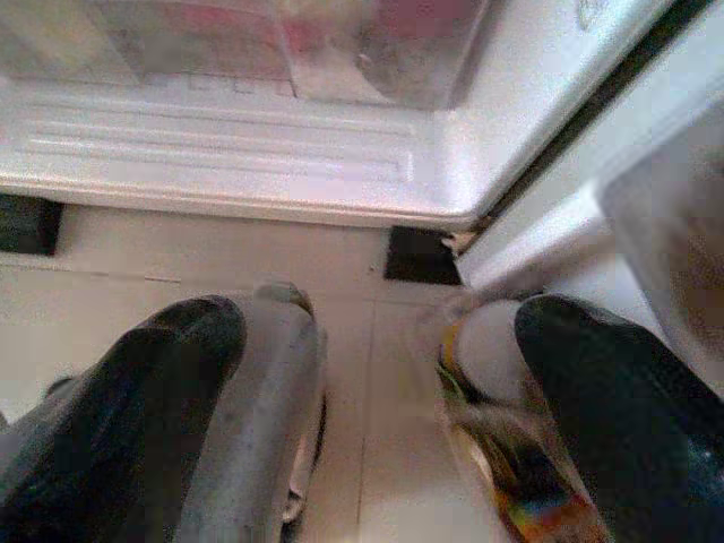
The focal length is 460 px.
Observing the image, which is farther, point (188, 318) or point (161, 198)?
point (161, 198)

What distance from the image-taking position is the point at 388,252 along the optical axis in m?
0.543

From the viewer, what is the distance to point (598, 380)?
7.4 centimetres

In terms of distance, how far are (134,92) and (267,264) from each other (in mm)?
238

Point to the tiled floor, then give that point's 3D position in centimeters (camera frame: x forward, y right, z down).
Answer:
(372, 476), at (52.5, 1.1, 23.9)

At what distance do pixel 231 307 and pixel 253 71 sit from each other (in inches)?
16.95

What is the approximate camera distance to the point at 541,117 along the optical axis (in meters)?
0.291

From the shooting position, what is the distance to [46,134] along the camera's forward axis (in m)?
0.499

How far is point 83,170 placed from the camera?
19.36 inches

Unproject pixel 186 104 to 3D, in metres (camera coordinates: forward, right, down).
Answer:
(0.490, -0.190, -0.176)

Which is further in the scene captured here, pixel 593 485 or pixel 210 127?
pixel 210 127

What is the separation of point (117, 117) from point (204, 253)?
177mm

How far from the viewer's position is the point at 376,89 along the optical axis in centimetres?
46.7

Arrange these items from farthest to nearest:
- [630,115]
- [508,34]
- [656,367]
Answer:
[508,34] > [630,115] > [656,367]

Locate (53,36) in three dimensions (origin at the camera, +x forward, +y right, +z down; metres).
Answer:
(0.441, -0.298, -0.224)

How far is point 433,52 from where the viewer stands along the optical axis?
40.6cm

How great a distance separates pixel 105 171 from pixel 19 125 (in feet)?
0.379

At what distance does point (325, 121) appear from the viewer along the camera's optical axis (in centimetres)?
48.1
